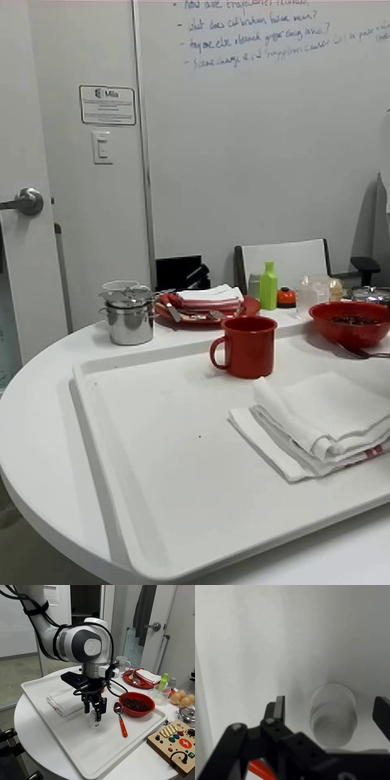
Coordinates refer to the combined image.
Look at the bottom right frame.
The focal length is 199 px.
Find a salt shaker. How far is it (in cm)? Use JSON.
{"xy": [334, 718], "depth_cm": 13.3}
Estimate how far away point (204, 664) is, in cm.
23.4
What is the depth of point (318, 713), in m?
0.14
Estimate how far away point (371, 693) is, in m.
0.20
